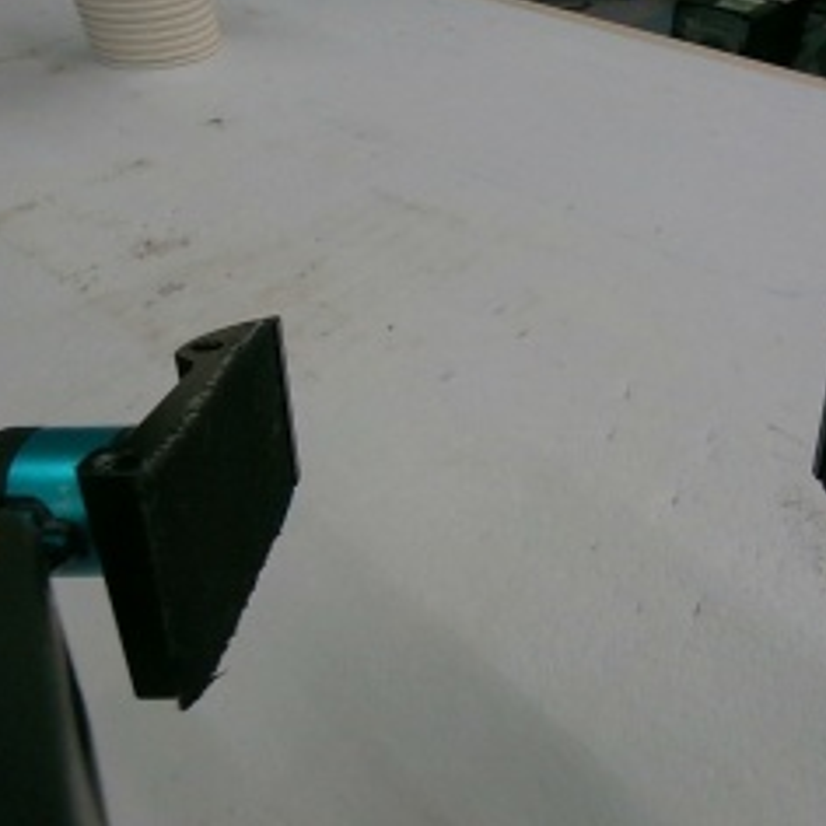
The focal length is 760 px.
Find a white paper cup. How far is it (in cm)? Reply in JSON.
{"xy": [148, 22], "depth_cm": 41.0}
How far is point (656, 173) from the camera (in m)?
0.339
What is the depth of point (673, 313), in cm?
26.3
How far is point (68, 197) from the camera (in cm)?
31.8
